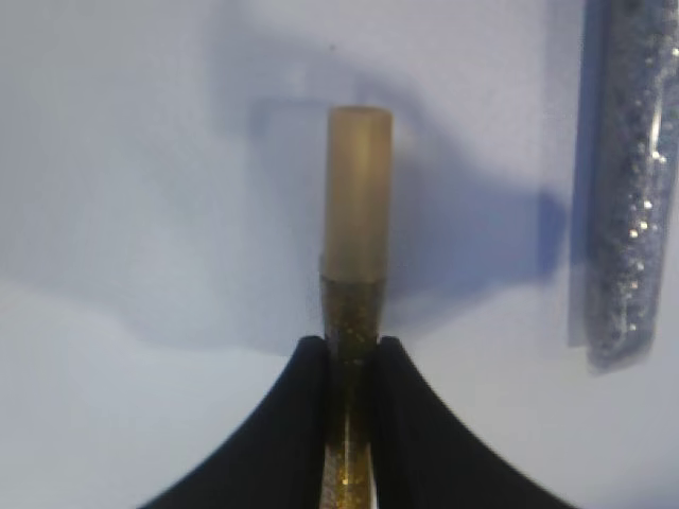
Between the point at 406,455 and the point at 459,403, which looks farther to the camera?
the point at 459,403

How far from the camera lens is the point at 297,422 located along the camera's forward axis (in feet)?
0.271

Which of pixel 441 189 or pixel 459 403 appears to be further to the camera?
pixel 459 403

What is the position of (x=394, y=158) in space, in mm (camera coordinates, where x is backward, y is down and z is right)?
(-113, -17, 12)

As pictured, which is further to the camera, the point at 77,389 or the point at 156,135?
the point at 77,389

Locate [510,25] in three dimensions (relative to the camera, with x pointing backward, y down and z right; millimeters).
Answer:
(-101, -40, 33)

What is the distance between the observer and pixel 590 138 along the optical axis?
10.9 cm

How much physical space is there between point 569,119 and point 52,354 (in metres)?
0.139

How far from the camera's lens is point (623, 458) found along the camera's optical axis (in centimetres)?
14.9

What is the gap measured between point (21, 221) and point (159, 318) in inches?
1.53

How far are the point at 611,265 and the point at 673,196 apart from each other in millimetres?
19

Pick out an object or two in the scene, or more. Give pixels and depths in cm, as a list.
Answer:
- gold colored glue (358, 192): 9.8 cm
- silver colored glue (630, 179): 10.5 cm

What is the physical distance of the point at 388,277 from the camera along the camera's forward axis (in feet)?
0.410

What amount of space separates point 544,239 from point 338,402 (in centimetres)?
5.9

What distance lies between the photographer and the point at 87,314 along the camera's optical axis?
134mm

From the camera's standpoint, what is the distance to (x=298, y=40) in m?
0.103

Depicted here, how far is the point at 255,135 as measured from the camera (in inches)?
4.40

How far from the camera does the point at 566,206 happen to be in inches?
4.57
